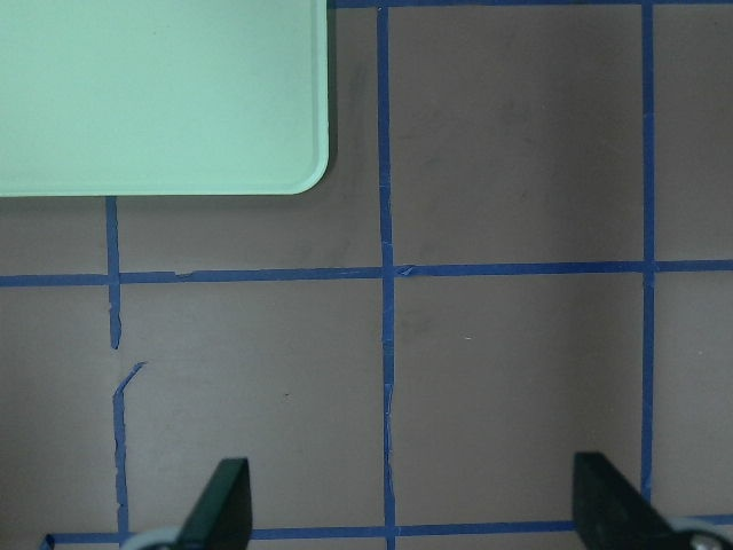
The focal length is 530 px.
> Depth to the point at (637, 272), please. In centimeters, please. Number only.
48.7
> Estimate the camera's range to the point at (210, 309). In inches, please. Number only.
19.0
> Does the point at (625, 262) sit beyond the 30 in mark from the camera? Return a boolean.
false
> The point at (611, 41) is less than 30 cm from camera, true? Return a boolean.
false
